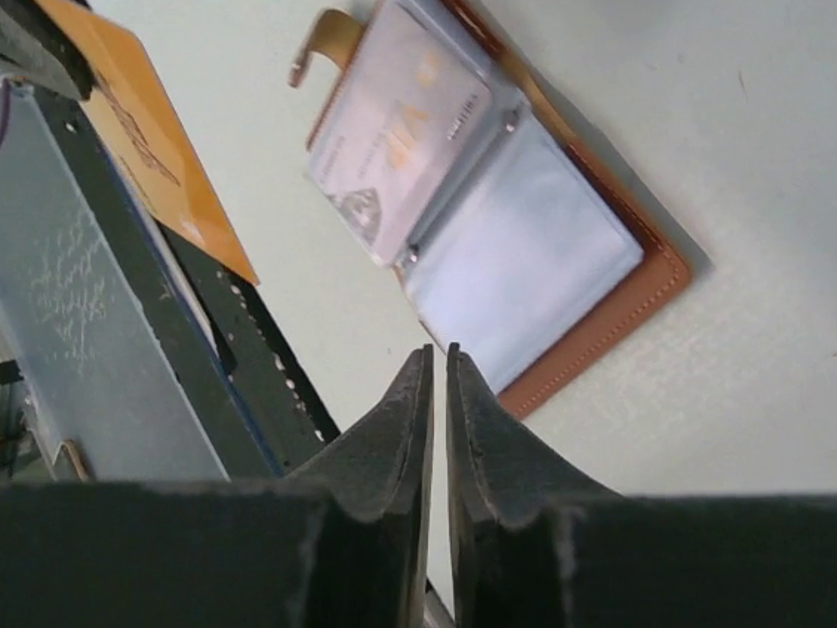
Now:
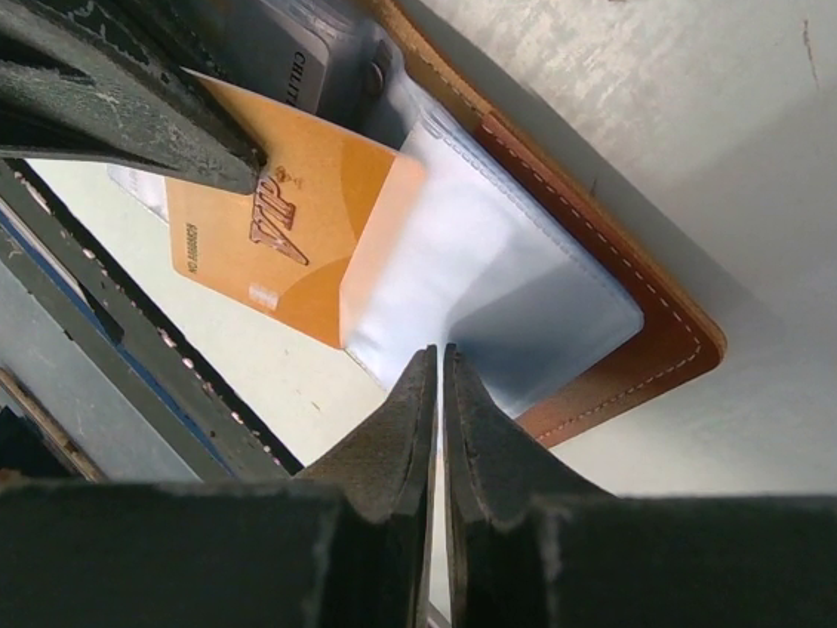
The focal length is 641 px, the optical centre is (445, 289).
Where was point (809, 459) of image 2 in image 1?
[763, 350]
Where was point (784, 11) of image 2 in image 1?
[729, 67]
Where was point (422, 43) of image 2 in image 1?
[544, 97]
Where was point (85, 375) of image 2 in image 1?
[171, 424]
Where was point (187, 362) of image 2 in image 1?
[289, 383]
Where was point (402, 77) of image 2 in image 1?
[530, 115]
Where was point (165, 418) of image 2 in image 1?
[243, 452]
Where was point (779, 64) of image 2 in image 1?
[728, 93]
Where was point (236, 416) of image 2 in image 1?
[318, 434]
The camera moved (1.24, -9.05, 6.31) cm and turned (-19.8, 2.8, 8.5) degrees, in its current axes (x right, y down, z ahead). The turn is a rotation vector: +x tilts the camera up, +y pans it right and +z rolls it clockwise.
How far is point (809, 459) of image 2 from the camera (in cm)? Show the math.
In image 1: (763, 350)
Lens distortion: small
With the camera's turn undone = (763, 350) rotated by (19.8, -2.8, -8.5) degrees = (725, 80)
Shift in y = 80 − 459 = -379 px
Pixels from centre = 80 − 289 = -209 px
Depth = (focal length × move down − pixels from centre × move ahead) ÷ shift = (641 × (-9.05) − (-209) × 6.31) ÷ (-379) = (-5801.05 − (-1318.79)) ÷ (-379) = -4482.26 ÷ (-379) = 11.8 cm
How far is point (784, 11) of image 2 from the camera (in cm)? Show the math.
In image 1: (729, 67)
Lens distortion: small
With the camera's turn undone = (729, 67) rotated by (19.8, -2.8, -8.5) degrees = (690, -269)
Shift in y = -269 − 11 = -280 px
Pixels from centre = -269 − 289 = -558 px
Depth = (focal length × move down − pixels from centre × move ahead) ÷ shift = (641 × (-9.05) − (-558) × 6.31) ÷ (-280) = (-5801.05 − (-3520.98)) ÷ (-280) = -2280.07 ÷ (-280) = 8.1 cm
